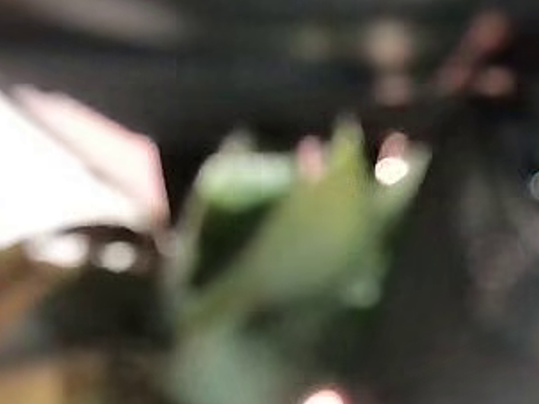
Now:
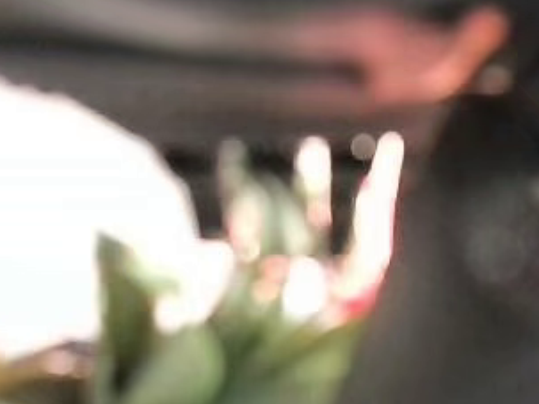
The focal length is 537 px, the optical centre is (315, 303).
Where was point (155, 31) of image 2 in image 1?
on the gripper
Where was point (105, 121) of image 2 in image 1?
on the gripper
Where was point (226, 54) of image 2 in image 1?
on the gripper
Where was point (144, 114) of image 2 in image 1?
on the gripper
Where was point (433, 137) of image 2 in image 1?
on the gripper
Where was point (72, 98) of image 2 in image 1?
on the gripper
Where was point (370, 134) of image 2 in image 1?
on the gripper
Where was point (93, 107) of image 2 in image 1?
on the gripper
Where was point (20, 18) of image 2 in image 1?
on the gripper
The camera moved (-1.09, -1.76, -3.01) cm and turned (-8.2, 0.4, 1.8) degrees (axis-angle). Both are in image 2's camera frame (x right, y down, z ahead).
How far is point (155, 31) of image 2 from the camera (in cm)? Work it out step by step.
Same point in image 1: it moves with the camera, so can't triangulate
Estimated depth: about 5.0 cm
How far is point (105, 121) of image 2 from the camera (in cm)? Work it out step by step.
Same point in image 1: it moves with the camera, so can't triangulate
Estimated depth: about 7.0 cm
